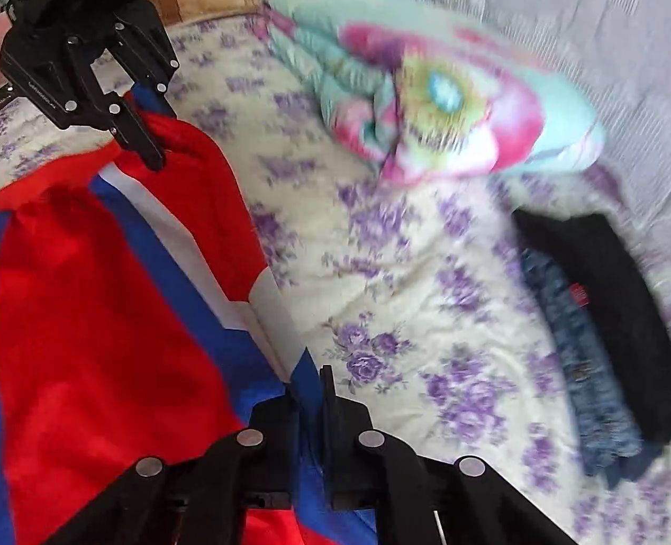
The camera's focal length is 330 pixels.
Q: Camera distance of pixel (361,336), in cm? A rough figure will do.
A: 22cm
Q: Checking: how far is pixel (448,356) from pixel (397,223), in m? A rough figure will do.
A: 0.12m
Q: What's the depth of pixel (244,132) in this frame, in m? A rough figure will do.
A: 0.29m
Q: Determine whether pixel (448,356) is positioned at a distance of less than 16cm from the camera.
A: no
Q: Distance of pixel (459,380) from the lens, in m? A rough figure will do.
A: 0.22m
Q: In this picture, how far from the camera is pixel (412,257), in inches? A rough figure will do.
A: 10in
